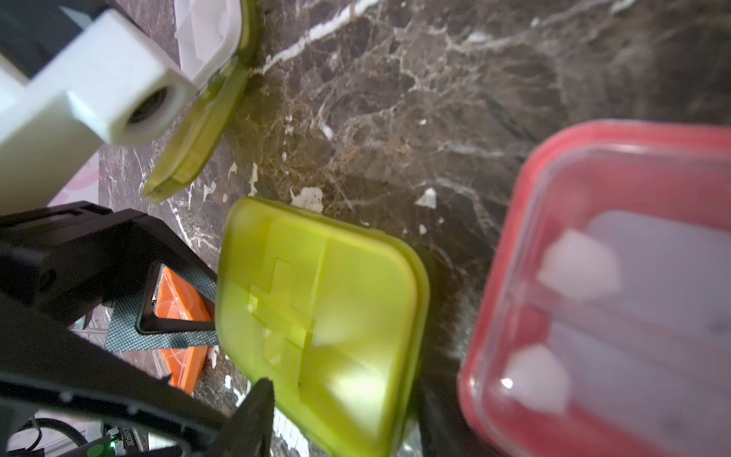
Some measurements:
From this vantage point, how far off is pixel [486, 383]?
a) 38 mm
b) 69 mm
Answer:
b
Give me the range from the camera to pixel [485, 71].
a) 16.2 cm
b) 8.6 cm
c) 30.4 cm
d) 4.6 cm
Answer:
b
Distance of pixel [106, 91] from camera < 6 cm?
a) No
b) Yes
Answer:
a
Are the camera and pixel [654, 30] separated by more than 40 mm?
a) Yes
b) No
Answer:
a
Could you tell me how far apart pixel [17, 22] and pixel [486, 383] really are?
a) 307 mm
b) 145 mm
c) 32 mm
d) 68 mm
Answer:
b
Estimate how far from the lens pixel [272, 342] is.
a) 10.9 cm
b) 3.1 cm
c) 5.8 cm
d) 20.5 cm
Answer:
a
